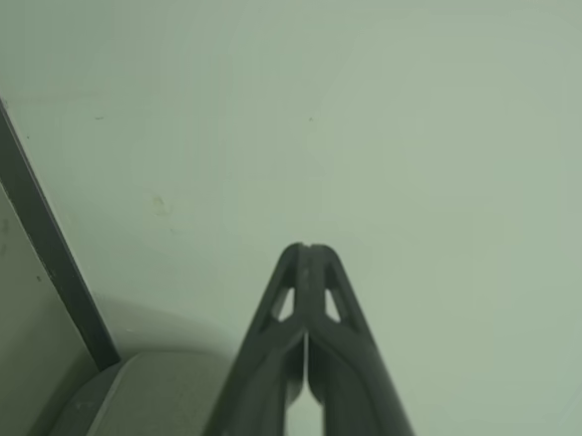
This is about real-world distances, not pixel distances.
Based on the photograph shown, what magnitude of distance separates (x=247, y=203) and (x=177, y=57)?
0.645 feet

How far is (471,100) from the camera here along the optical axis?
51.4 centimetres

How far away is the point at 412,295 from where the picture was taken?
2.219 feet

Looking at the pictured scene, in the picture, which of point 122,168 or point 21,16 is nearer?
point 21,16

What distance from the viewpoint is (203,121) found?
0.57 meters

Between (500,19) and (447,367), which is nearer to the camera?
(500,19)

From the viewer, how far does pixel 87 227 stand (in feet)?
2.23

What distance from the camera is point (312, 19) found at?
0.49 m

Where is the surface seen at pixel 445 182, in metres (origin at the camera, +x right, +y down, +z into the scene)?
(0.184, -0.041, 0.573)

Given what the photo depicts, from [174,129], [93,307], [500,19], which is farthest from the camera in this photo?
[93,307]

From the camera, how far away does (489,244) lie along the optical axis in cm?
61.3

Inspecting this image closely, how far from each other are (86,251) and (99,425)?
0.24 m

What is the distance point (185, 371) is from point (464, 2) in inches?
23.56

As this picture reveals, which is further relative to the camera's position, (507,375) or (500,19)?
(507,375)

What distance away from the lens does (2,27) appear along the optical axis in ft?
1.74

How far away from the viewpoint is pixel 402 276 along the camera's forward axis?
66.0 centimetres

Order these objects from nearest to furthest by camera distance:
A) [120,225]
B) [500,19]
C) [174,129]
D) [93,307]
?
[500,19]
[174,129]
[120,225]
[93,307]

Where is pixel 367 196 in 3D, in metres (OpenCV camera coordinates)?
(0.094, -0.026, 0.597)

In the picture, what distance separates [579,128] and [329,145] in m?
0.27

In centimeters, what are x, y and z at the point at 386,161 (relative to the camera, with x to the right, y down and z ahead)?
(11.2, -6.5, 56.7)

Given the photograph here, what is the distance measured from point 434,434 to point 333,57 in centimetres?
66.7

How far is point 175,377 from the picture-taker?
0.70m

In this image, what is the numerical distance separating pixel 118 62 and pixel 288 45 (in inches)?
7.57
